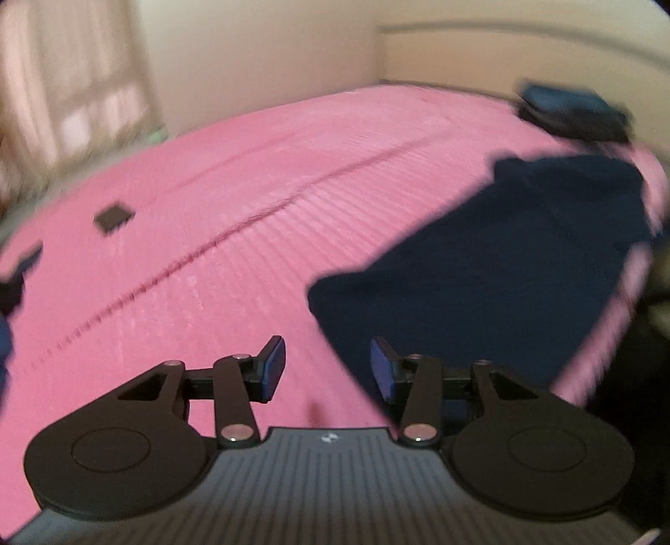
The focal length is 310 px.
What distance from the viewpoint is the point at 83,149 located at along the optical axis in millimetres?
1470

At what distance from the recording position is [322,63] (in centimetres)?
134.5

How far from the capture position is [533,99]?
667mm

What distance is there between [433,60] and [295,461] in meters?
1.644

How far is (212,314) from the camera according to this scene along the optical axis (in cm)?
30.1

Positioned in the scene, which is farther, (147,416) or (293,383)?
(293,383)

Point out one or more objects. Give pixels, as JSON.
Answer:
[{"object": "small dark square", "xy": [113, 217]}, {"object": "garment", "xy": [482, 268]}]

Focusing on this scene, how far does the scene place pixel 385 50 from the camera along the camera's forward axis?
145.4 centimetres

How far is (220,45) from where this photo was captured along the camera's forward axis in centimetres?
106.1

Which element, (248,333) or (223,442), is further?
(248,333)

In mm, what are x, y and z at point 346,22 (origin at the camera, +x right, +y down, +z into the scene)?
(90, -1303, 1264)

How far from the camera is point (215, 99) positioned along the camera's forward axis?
46.78 inches

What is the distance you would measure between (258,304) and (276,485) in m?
0.260

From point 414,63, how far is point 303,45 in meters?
0.581

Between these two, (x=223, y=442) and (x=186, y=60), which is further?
(x=186, y=60)

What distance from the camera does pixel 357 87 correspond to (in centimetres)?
151.7

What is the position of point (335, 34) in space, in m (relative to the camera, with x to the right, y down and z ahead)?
(0.030, -1.219, 1.281)

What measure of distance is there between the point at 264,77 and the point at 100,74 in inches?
48.03
